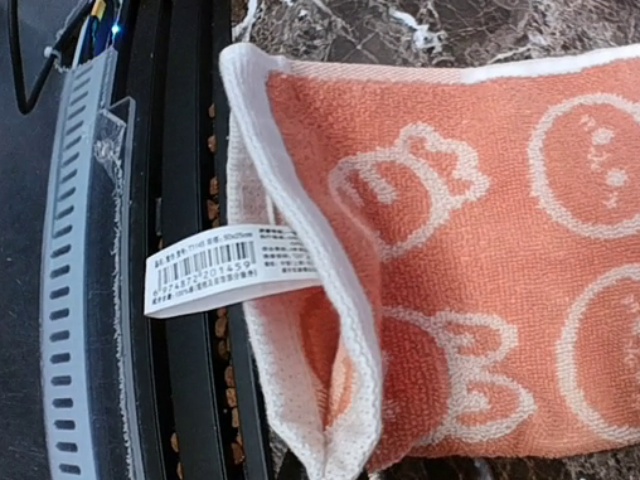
Q: How much more distant than the white label near 224,267 is the surface at 168,243? Use cm. Round it. Number only.
A: 8
Q: How much more distant than the surface at 610,474 is the surface at 122,149? Use cm. Round it. Number only.
A: 10
Q: How much more distant than the surface at 268,318 is the surface at 158,163? Use cm. Round it. Number only.
A: 9
Q: Between the surface at 621,54 and the surface at 116,274, what's closest to the camera?
A: surface at 621,54
